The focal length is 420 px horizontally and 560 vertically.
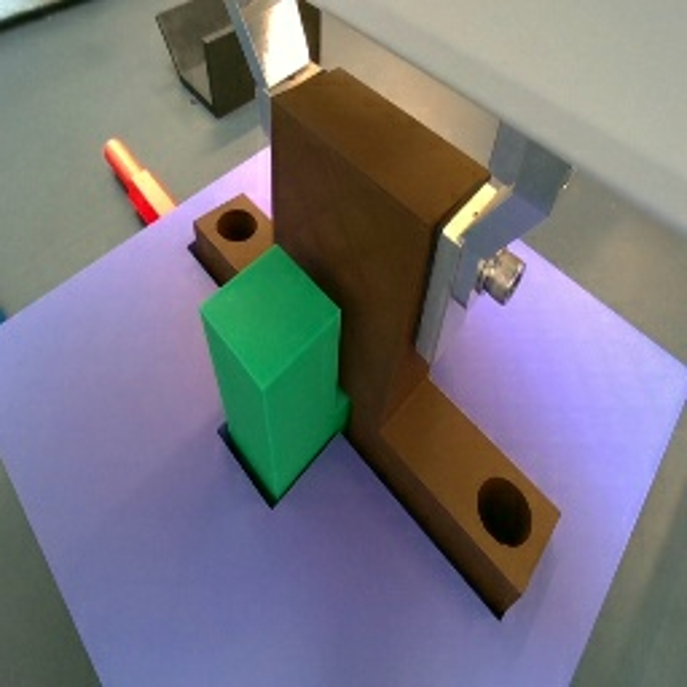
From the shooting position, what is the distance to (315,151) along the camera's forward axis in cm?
12.8

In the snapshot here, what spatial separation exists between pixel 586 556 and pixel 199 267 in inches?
7.35

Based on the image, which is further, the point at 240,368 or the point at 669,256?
the point at 669,256

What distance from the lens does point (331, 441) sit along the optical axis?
6.52 inches

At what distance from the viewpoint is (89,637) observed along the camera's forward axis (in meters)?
0.130

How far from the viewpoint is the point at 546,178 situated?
0.297 ft

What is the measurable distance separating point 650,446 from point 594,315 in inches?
2.08

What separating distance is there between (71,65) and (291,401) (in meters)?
0.412

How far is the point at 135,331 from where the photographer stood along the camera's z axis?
7.31 inches

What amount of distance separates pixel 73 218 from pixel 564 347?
0.317 metres

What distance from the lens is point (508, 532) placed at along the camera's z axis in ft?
0.542

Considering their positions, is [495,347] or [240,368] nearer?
[240,368]

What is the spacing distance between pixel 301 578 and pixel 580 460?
0.115 metres

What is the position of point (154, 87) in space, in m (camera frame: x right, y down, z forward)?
(-0.165, -0.177, 0.379)

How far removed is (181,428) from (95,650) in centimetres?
6.1

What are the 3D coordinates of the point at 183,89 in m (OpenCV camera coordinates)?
(-0.138, -0.175, 0.379)

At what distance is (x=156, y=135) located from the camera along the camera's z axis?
34.5 cm

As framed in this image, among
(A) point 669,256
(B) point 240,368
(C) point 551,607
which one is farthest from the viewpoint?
(A) point 669,256

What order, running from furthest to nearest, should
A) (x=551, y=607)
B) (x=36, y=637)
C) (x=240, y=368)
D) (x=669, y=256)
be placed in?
(x=669, y=256), (x=36, y=637), (x=551, y=607), (x=240, y=368)

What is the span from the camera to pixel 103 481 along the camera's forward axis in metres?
0.153

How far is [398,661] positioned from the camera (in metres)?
0.131

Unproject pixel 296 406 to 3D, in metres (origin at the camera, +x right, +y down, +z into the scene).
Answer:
(-0.012, 0.014, 0.130)

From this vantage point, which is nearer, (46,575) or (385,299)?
(385,299)
